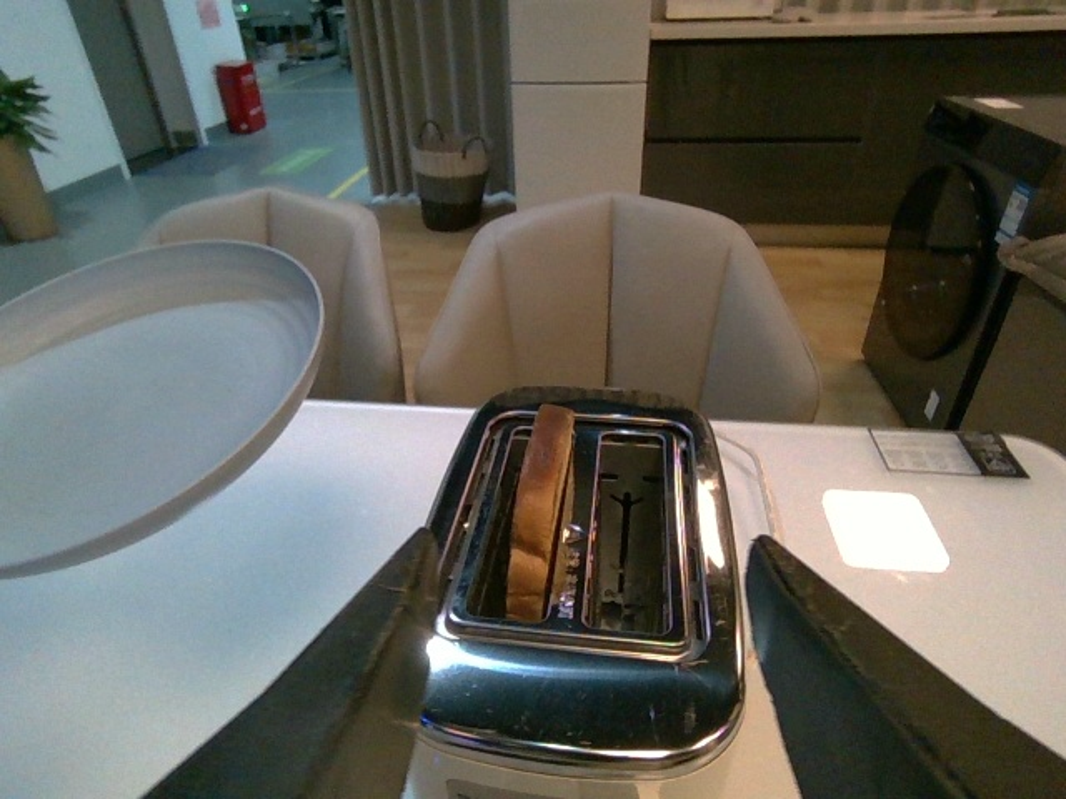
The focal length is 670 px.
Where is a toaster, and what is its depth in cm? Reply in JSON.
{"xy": [583, 668], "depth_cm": 26.7}
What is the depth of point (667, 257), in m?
0.87
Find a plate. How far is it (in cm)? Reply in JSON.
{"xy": [134, 400], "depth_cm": 32.5}
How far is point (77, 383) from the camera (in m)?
0.34
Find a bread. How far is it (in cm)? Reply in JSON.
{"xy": [543, 501], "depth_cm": 30.8}
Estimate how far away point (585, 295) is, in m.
0.89
